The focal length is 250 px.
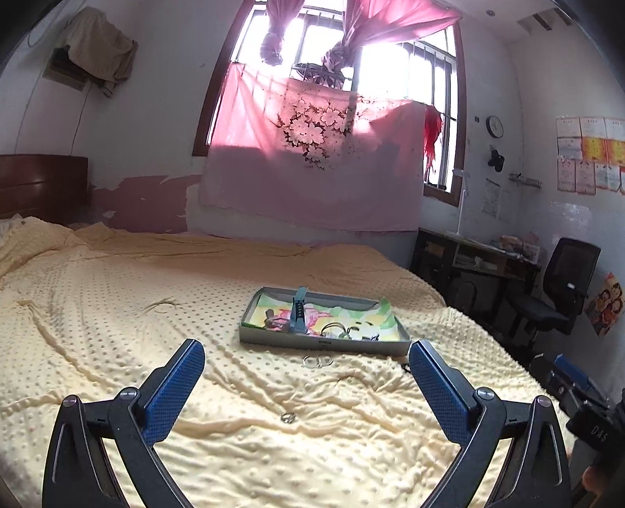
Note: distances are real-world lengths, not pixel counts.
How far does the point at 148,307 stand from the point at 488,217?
2.14 m

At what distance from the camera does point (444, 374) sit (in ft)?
0.24

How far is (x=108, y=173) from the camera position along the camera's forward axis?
3.838 ft

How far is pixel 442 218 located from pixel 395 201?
410 mm

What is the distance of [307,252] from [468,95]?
1.80m

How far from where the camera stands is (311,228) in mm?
1427

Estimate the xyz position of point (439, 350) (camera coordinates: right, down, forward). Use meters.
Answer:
(0.294, 0.214, 0.475)

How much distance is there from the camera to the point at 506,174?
1513 mm

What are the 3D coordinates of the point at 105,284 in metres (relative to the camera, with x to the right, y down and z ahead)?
(-0.578, 0.071, 0.501)

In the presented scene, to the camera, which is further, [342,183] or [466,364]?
[342,183]

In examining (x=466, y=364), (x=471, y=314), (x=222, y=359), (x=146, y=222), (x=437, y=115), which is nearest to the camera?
(x=222, y=359)

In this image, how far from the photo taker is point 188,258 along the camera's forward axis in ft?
3.32

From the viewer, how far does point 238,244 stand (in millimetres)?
1296

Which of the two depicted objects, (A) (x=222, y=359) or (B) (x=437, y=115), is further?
(B) (x=437, y=115)

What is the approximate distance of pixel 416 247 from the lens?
1.48m

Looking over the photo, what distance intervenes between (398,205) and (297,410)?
136.4 centimetres

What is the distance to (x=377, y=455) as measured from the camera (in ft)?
0.67

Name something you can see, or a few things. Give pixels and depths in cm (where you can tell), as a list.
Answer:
- bed [111,313]: 39.7 cm
- blue watch strap [299,313]: 49.7 cm
- wooden headboard [36,181]
- small ring [287,417]
- grey shallow tray [322,344]: 43.3 cm
